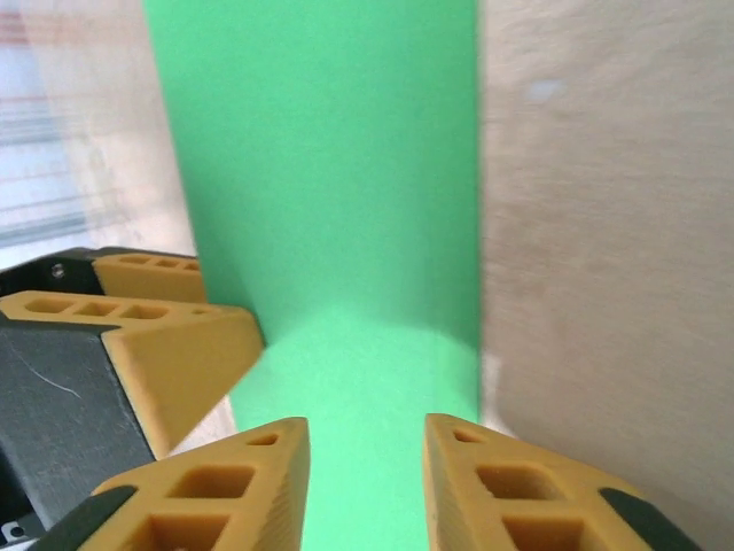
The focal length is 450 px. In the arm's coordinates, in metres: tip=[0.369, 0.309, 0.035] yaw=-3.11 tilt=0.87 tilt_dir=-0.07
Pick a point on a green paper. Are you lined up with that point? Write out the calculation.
Green paper: at (322, 115)
Where the gripper would land if lowered vertically: (440, 392)
Gap right in the picture ~ -0.033 m
Gap up in the picture ~ 0.061 m
Picture right, in the arm's axes = (cos(yaw), sin(yaw)) = (cos(-3.11), sin(-3.11)) = (-1.000, -0.032)
Picture up, in the arm's axes = (-sin(yaw), cos(yaw)) = (0.032, -1.000)
Move = gap right * picture right + gap up * picture up = -0.033 * (-1.000, -0.032) + 0.061 * (0.032, -1.000) = (0.035, -0.060) m
New position = tip + move = (0.369, 0.309) + (0.035, -0.060) = (0.404, 0.249) m
Distance to move = sqrt(0.035**2 + (-0.060)**2) = 0.069 m
Lined up (within 0.02 m)? 0.069 >= 0.02, so no
